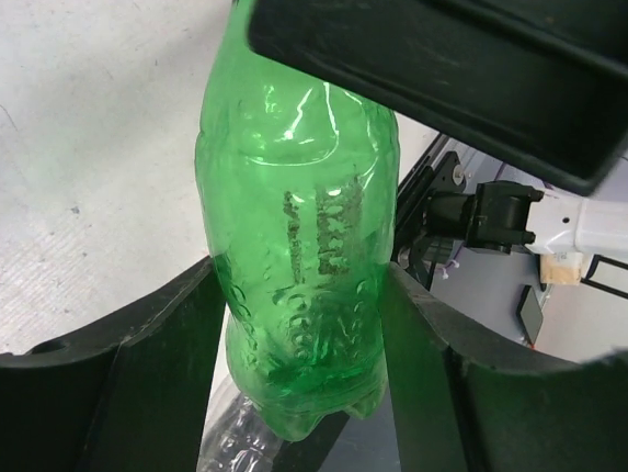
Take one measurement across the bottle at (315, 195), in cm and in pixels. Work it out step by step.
True span ≈ 5.5 cm
Opposite edges: (201, 195), (395, 195)
Apparent span = 395 − 201 = 194 px
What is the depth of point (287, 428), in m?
0.147
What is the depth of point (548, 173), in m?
0.093
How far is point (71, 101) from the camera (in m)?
0.279
